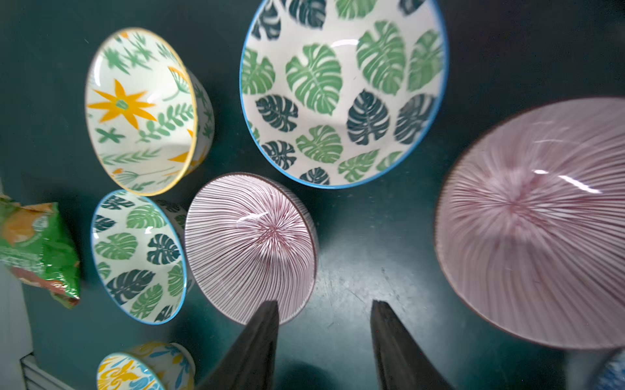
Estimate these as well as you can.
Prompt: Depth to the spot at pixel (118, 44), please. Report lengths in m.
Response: 0.181 metres

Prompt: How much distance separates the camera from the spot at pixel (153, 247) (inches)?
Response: 9.9 inches

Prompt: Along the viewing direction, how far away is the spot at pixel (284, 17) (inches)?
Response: 5.8 inches

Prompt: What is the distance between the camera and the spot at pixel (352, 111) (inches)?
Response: 6.7 inches

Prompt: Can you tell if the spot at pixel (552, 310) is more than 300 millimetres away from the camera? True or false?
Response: false

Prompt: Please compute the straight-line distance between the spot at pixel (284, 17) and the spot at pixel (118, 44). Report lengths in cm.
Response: 14.7 centimetres

